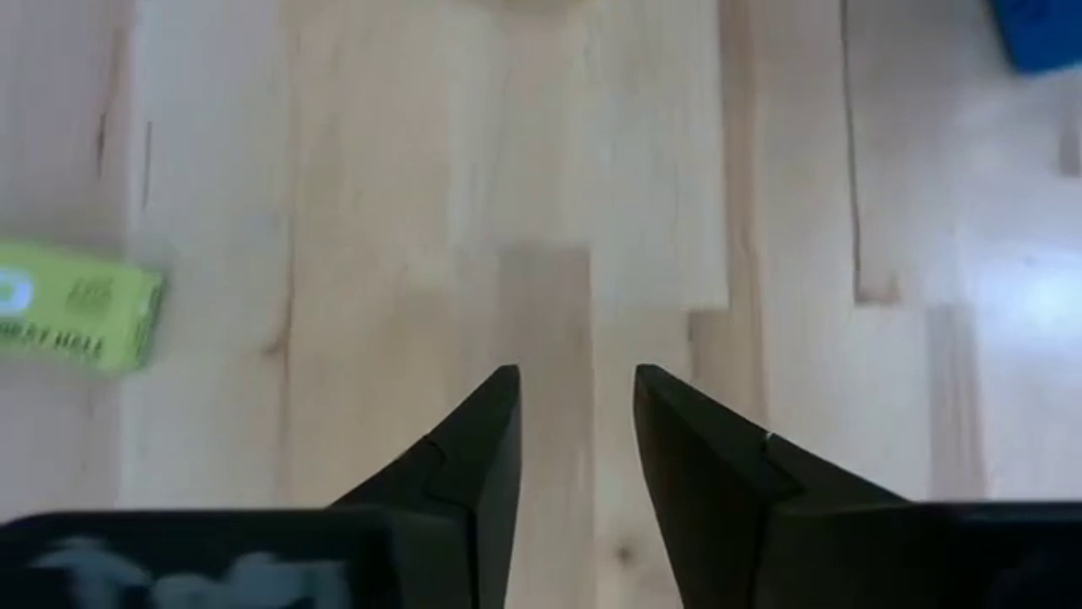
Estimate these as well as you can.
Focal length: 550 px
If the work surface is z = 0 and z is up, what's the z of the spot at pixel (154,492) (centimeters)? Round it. 0
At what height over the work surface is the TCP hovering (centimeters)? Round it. 6
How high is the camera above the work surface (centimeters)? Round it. 17
